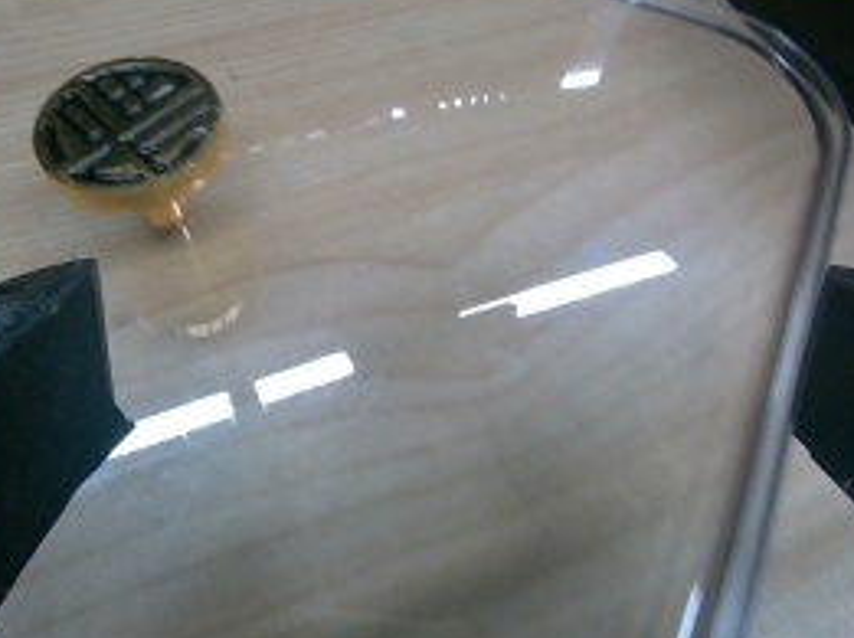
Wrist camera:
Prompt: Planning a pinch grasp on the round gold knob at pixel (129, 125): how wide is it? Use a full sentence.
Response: In reality, the round gold knob at pixel (129, 125) is 3.3 cm wide.

